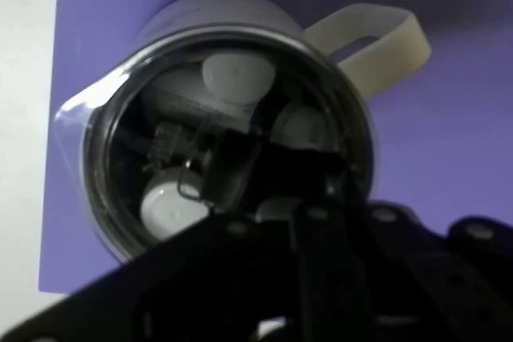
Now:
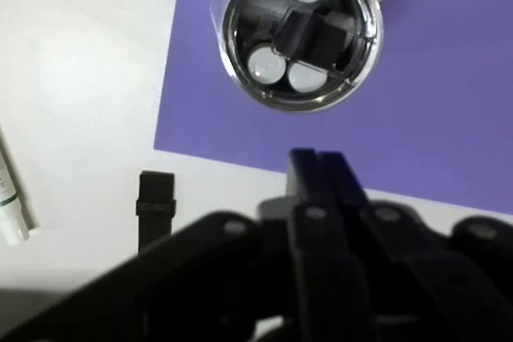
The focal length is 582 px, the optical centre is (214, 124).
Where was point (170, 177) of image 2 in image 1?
hidden
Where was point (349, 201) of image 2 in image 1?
on the gripper
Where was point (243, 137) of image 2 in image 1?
hidden
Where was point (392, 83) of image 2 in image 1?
[390, 185]
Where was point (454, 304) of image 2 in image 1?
on the gripper
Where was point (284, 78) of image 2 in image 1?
hidden
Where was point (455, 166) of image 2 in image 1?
hidden
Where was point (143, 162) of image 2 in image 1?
[27, 307]
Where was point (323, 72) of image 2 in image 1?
hidden
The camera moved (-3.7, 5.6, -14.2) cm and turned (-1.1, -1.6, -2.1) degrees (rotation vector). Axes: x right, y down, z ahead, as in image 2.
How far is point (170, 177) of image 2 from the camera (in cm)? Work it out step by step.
In image 1: hidden, so can't triangulate
Estimated depth ≈ 44.8 cm
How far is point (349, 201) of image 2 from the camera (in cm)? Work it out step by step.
In image 1: it moves with the camera, so can't triangulate
Estimated depth ≈ 13.6 cm
